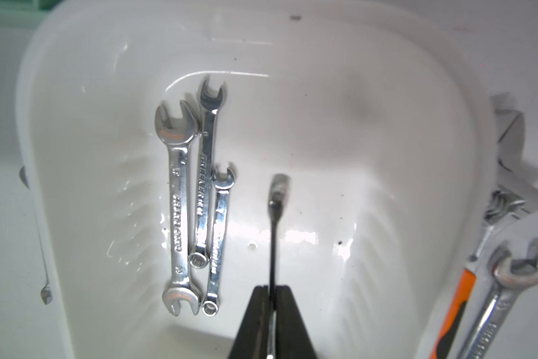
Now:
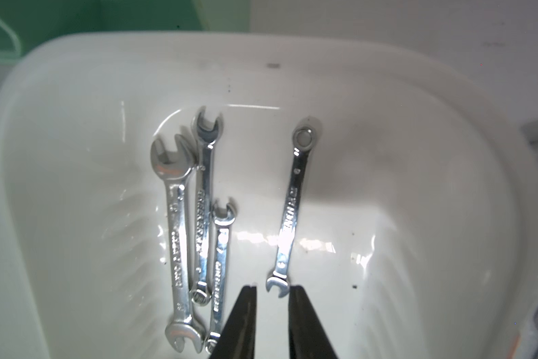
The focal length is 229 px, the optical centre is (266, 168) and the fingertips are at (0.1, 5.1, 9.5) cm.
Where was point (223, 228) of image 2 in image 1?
[223, 192]
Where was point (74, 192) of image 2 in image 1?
[87, 146]
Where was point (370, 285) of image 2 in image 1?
[356, 242]
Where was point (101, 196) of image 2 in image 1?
[109, 154]
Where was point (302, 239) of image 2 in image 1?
[297, 201]
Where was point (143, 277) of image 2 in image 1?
[143, 242]
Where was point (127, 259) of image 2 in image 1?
[129, 221]
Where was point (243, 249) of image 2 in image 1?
[241, 212]
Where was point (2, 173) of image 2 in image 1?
[29, 121]
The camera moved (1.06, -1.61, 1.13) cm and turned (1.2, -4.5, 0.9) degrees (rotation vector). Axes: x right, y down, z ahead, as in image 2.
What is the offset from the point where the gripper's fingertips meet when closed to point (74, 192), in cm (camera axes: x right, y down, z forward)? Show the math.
In image 1: (87, 146)
Lens distortion: small
With the camera's turn undone = (87, 146) rotated by (-1.2, 4.5, -0.9) degrees = (114, 154)
Shift in x = 114 − 74 = 40 px
Pixels from centre = 114 − 266 = -152 px
Depth = (focal length × move right − pixels from centre × move ahead) / shift = (229 × 1.06 − (-152) × 1.13) / 40 = (242.74 − (-171.76)) / 40 = 414.5 / 40 = 10.4 cm
Right of the camera = (x − centre x) × depth / focal length = (74 − 266) × 10.4 / 229 = -8.7 cm
Down from the camera = (y − centre y) × depth / focal length = (192 − 168) × 10.4 / 229 = 1.1 cm
Offset = (right, down, depth) − fingertips = (-8.7, 1.1, 10.4) − (0.1, 5.1, 9.5) = (-8.8, -4.0, 0.9) cm
Would the fingertips close on that exact spot? no
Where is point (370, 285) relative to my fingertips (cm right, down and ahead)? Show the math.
In image 1: (356, 242)
Lens distortion: small, but non-square pixels can throw off triangulation
Estimated depth ≈ 13.5 cm
Right of the camera ≈ 6.2 cm
Down from the camera ≈ 6.4 cm
Offset = (right, down, depth) − fingertips = (6.2, 6.4, 13.5) − (0.1, 5.1, 9.5) = (6.1, 1.3, 4.0) cm
Would the fingertips close on that exact spot? no
